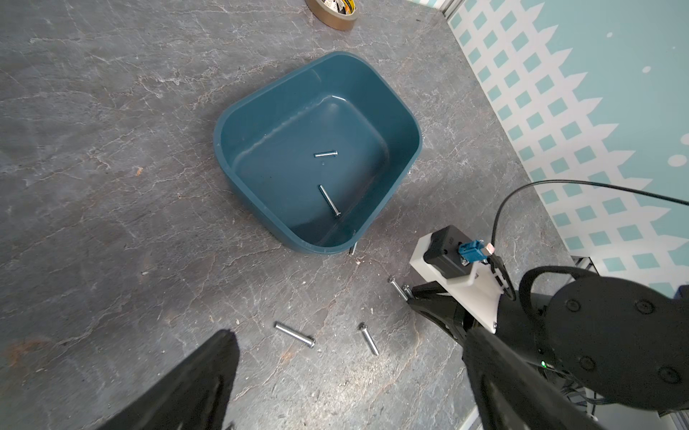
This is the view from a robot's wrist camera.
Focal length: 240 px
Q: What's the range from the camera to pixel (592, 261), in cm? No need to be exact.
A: 57 centimeters.
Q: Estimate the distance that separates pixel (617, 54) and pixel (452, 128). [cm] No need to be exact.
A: 35 centimeters.
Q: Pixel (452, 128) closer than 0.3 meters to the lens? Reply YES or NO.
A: NO.
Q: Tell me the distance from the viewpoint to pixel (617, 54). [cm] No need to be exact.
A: 47 centimeters.
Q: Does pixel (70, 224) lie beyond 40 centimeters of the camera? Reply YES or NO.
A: NO.
